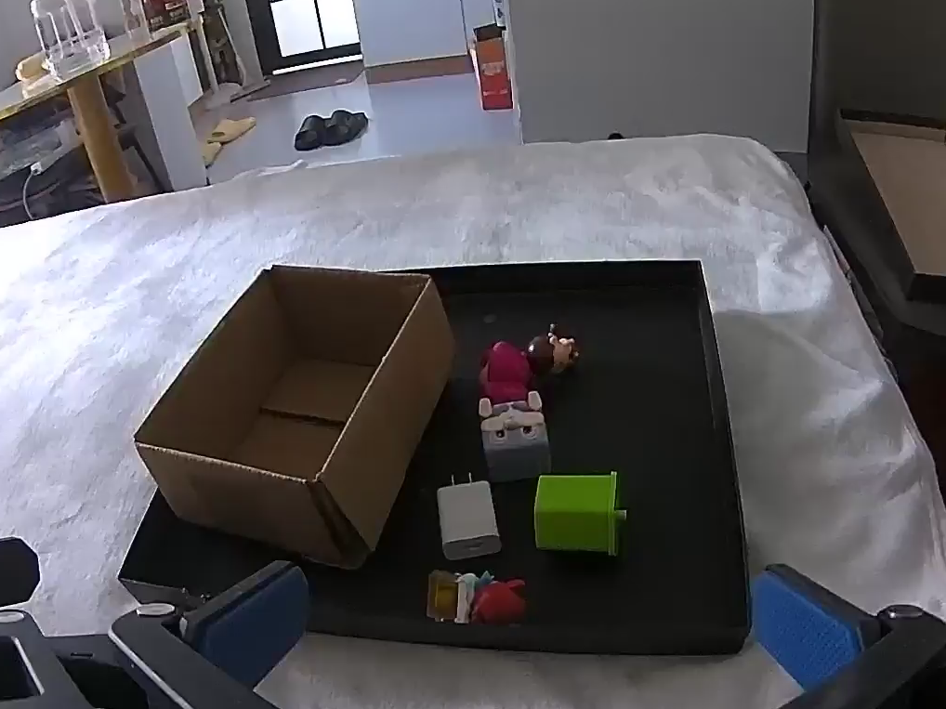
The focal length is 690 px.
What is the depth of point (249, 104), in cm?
279.8
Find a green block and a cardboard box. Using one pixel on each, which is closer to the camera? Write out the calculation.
Green block: pixel (579, 517), depth ≈ 38.0 cm
Cardboard box: pixel (284, 437), depth ≈ 49.0 cm
Depths: 38.0 < 49.0
Closer: green block
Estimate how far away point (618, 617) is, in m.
0.37
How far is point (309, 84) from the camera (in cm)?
288.5
